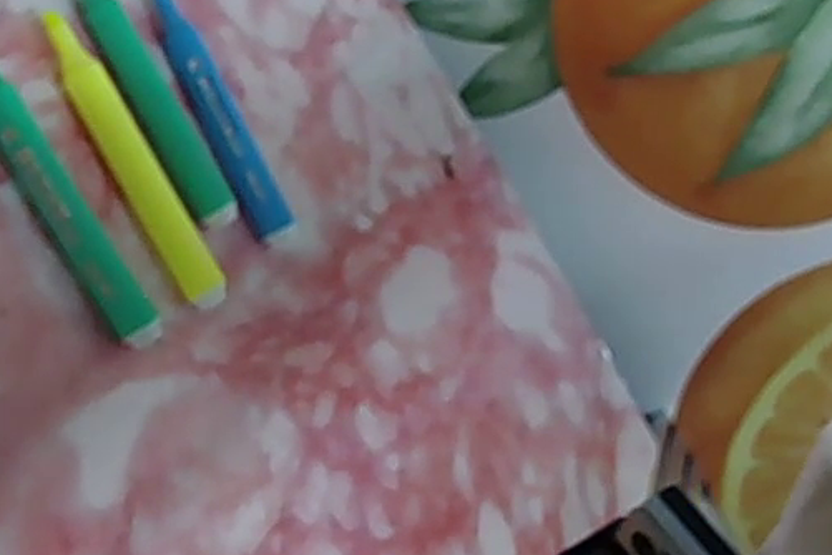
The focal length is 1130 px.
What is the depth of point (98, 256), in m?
0.36
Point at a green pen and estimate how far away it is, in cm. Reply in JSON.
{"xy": [44, 181], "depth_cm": 35.4}
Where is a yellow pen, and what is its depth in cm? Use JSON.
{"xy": [87, 87], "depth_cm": 39.0}
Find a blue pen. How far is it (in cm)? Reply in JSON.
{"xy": [190, 58], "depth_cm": 44.8}
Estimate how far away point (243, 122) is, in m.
0.46
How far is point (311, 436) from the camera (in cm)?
43.5
